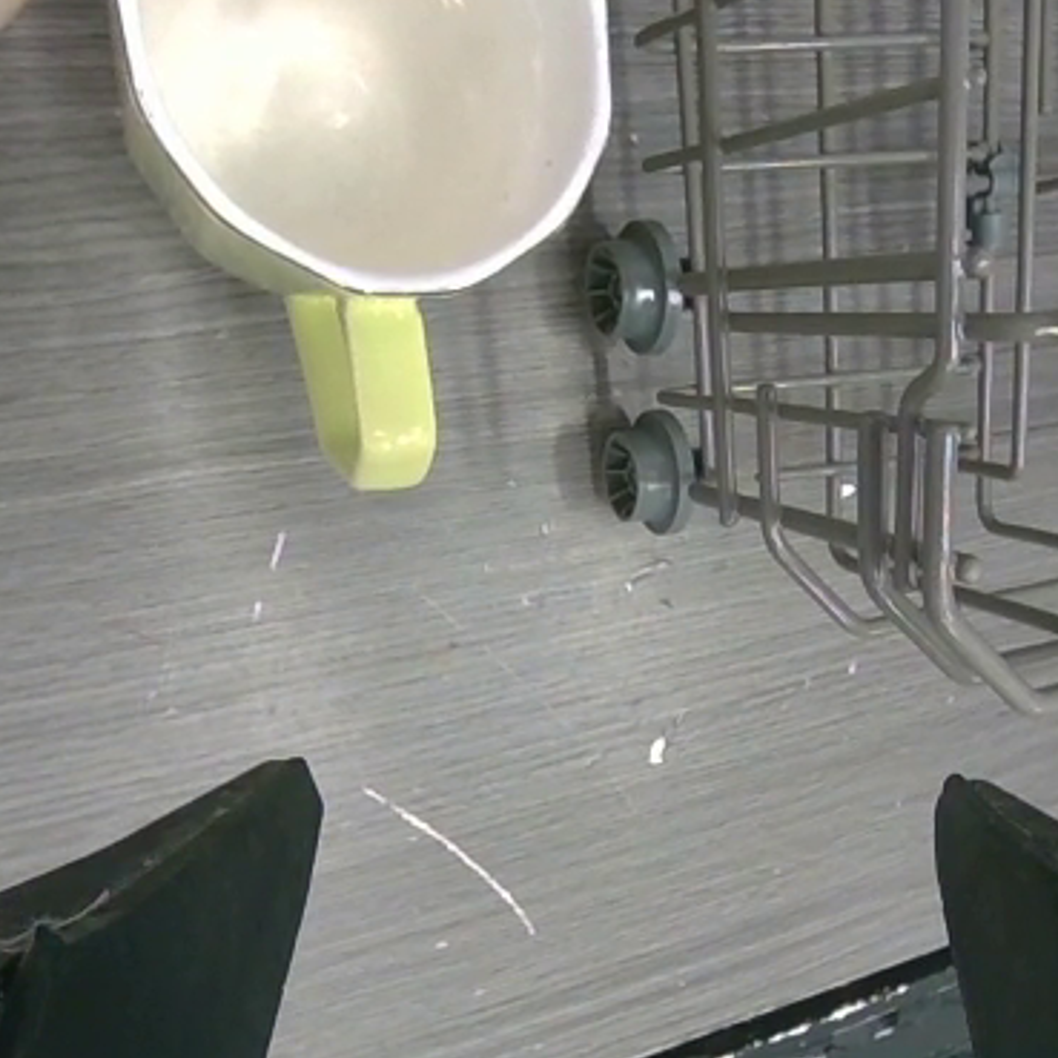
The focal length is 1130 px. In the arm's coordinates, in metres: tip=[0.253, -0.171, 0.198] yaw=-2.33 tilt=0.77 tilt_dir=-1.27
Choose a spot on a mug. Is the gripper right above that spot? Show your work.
Mug: pixel (362, 139)
Where the gripper would land: (339, 582)
Gap right in the picture ~ 0.007 m
Gap up in the picture ~ 0.114 m
Picture right, in the arm's axes = (cos(yaw), sin(yaw)) = (cos(-2.33), sin(-2.33)) = (-0.688, -0.725)
Picture up, in the arm's axes = (-sin(yaw), cos(yaw)) = (0.725, -0.688)
Move = gap right * picture right + gap up * picture up = 0.007 * (-0.688, -0.725) + 0.114 * (0.725, -0.688) = (0.078, -0.084) m
Target = tip + move = (0.253, -0.171) + (0.078, -0.084) = (0.331, -0.255) m
Length of the move = sqrt(0.078**2 + (-0.084)**2) = 0.115 m
Lined up (within 0.02 m)? 0.115 >= 0.02, so no
